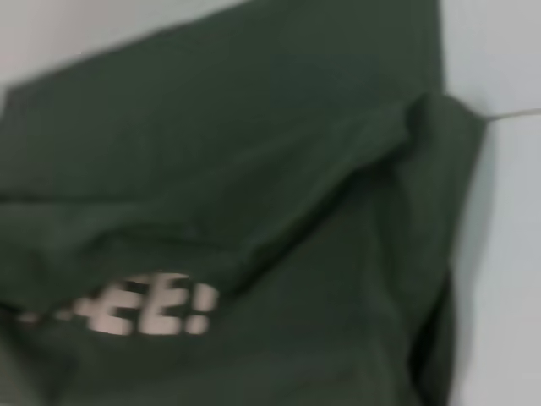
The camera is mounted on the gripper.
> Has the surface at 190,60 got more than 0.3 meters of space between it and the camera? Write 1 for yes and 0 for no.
1
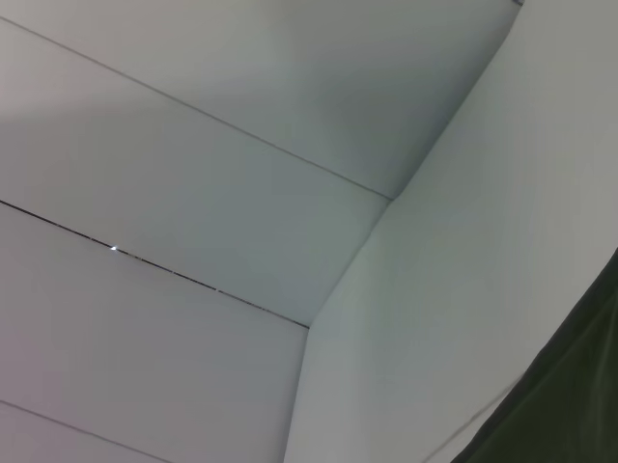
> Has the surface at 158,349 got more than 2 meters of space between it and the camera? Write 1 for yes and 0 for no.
0
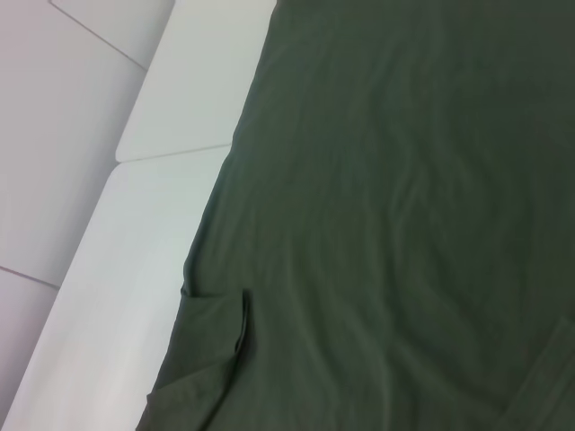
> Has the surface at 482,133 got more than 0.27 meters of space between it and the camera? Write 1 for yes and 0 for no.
1
